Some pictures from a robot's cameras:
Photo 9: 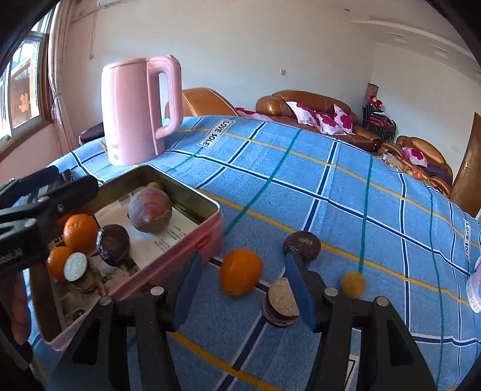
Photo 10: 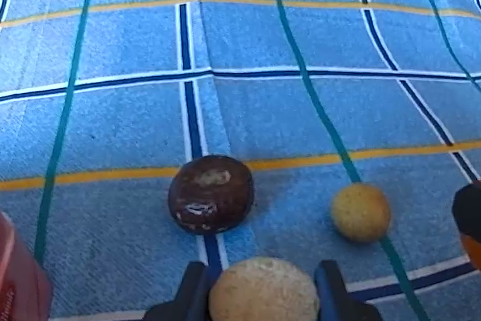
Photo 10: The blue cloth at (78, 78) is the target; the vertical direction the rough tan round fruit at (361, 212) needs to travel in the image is up.
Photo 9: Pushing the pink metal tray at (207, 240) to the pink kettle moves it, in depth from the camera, farther
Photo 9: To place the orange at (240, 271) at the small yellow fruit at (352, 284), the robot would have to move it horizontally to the right in the image.
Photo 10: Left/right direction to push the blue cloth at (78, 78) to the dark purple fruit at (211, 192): right.
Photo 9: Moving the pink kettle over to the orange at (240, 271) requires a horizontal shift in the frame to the right.
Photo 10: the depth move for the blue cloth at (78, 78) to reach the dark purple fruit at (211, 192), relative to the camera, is closer
